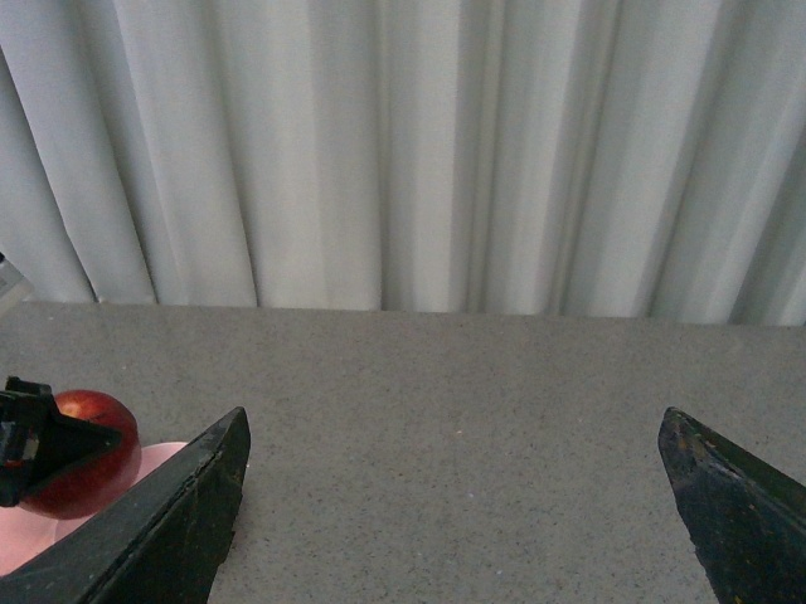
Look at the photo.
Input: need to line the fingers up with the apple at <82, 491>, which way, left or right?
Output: left
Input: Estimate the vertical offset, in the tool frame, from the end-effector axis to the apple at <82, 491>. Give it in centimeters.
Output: down by 19
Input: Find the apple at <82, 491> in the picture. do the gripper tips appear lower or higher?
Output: higher
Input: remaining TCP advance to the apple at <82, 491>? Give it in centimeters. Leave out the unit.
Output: 14
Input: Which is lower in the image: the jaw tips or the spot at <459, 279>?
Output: the jaw tips
